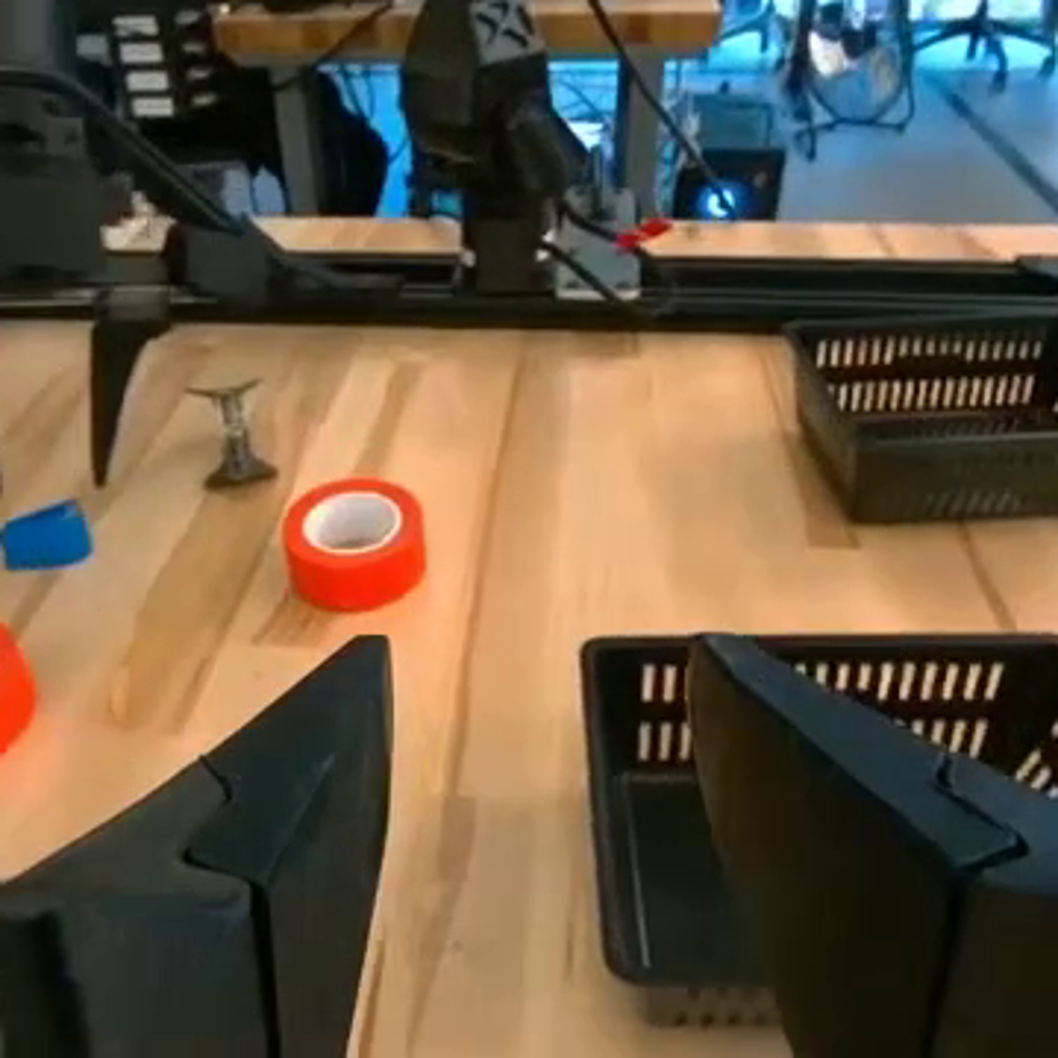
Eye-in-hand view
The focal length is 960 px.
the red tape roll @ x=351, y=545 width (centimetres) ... 5.8
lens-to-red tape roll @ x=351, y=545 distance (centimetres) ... 42.5
